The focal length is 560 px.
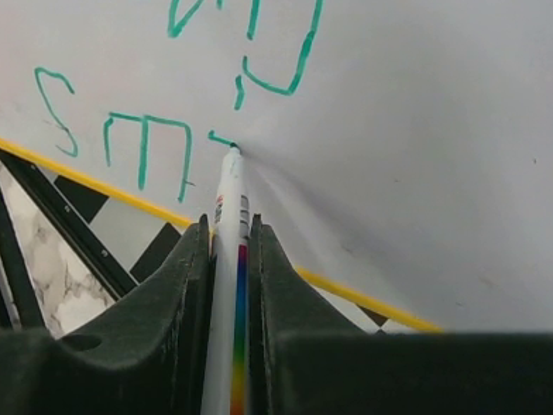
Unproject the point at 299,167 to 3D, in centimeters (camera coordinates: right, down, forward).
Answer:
(0.8, -1.5, 19.8)

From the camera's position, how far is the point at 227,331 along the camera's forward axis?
0.11 meters

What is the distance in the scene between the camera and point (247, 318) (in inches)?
4.38

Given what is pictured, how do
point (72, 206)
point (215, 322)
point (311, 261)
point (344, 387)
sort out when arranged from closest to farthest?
point (344, 387) → point (215, 322) → point (311, 261) → point (72, 206)

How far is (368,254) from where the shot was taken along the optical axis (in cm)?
21.0

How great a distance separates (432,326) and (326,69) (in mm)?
111

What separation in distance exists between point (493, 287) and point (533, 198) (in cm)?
4.1

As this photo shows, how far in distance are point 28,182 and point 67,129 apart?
0.09 m

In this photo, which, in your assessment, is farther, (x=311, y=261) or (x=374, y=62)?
(x=311, y=261)

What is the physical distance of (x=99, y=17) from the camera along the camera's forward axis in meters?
0.19

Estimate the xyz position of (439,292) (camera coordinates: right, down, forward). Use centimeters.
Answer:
(5.9, 3.1, 20.7)

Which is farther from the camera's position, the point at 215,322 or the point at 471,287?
the point at 471,287

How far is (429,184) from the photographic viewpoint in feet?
0.59

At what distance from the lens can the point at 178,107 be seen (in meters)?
0.20

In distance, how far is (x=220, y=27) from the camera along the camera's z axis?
0.574 ft

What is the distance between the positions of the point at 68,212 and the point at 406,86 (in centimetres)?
21.1

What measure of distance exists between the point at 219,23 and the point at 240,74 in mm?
18

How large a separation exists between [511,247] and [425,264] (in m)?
0.03

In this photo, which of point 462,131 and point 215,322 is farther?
point 462,131

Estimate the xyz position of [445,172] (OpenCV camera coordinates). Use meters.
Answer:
(0.052, -0.011, 0.174)

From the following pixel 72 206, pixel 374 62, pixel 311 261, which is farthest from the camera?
pixel 72 206

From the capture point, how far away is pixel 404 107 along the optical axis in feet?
0.54

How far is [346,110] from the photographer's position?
0.17 m
